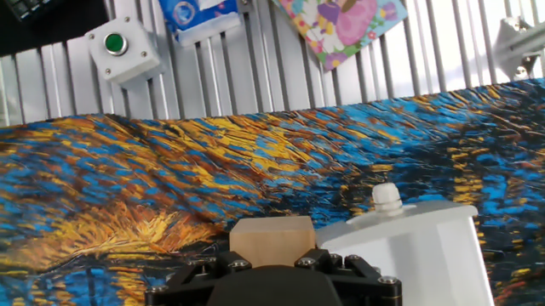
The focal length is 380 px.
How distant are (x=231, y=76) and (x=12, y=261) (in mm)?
437

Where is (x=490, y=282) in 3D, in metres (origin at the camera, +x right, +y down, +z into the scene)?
(0.330, 0.191, 0.592)

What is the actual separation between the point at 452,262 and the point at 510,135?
256 mm

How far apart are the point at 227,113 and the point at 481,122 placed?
0.393 metres

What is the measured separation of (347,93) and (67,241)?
0.484 meters

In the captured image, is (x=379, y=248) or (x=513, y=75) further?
(x=513, y=75)

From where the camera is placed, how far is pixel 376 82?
598 millimetres

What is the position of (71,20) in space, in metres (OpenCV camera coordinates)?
(-0.314, -0.212, 0.593)

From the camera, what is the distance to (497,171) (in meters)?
0.596

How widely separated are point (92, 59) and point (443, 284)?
1.945 ft

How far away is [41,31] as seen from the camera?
59.3 cm

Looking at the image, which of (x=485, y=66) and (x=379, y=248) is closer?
(x=379, y=248)

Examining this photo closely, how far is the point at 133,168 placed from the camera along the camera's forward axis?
585mm

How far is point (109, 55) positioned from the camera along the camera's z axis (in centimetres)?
52.0

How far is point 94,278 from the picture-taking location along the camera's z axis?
0.583 metres

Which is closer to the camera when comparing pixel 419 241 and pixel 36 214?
pixel 419 241

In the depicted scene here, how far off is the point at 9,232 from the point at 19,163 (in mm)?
106

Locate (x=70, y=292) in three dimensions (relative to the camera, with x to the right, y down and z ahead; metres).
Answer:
(-0.310, 0.203, 0.582)

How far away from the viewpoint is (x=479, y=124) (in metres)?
0.597

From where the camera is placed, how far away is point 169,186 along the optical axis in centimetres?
57.6

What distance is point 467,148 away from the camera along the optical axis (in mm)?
596
